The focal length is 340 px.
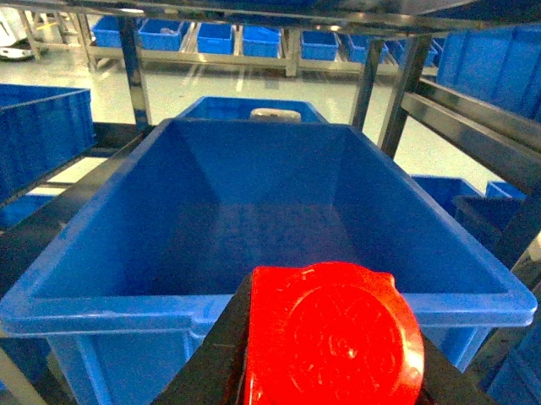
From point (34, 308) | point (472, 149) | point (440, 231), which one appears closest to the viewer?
point (34, 308)

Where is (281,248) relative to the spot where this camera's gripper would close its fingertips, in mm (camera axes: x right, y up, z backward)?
(-2, -43, -472)

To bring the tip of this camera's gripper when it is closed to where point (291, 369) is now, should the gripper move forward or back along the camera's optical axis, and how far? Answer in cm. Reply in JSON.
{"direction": "back", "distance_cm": 4.0}

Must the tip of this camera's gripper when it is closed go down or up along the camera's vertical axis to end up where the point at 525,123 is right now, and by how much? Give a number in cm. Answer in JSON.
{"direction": "up", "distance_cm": 16.8}

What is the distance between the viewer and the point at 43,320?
0.197m

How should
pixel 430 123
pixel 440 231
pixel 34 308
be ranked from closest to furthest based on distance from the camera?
1. pixel 34 308
2. pixel 440 231
3. pixel 430 123

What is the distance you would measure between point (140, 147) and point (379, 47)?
0.760 metres

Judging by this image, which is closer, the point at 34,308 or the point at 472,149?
the point at 34,308

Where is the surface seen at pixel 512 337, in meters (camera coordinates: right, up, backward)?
(0.378, -0.208, -0.543)

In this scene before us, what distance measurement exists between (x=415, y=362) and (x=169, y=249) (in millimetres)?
526

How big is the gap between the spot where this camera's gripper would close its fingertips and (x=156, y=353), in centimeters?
17.0

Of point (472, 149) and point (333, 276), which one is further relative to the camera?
point (472, 149)

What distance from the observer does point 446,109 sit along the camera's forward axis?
782 millimetres

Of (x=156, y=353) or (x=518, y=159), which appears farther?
(x=518, y=159)

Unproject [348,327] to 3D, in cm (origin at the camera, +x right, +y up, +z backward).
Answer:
(1.3, -2.2, -6.3)

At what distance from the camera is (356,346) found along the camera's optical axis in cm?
6.1

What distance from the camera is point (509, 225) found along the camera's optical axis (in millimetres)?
420

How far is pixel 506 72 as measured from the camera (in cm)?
75.5

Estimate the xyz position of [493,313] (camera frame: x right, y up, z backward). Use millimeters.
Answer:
(143, -69, -224)

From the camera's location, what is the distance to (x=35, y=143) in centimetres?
77.6

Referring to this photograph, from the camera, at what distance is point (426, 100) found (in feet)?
2.832

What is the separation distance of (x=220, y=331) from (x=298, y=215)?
0.608 m

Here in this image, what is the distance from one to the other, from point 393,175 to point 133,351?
360 millimetres

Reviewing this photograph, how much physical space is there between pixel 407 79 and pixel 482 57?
182 mm

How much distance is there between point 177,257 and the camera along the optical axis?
53.3 centimetres

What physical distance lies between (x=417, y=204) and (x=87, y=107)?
3.247 feet

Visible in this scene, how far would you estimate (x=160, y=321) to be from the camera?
0.202m
